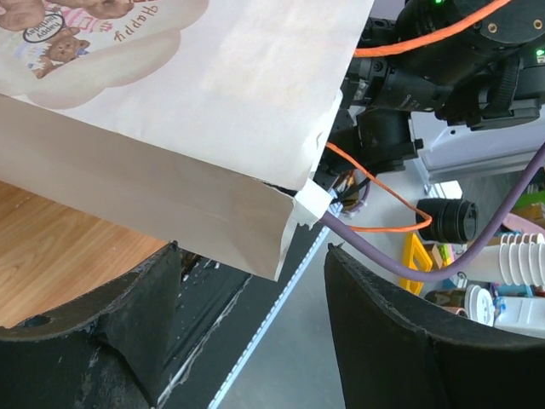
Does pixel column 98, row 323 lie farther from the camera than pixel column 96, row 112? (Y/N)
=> N
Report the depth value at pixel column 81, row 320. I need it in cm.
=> around 7.1cm
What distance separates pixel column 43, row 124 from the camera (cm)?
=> around 15.0cm
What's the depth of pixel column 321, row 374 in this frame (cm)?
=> around 51.4cm
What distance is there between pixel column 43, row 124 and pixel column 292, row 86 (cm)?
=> around 10.5cm
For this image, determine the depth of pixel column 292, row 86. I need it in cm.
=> around 13.9cm
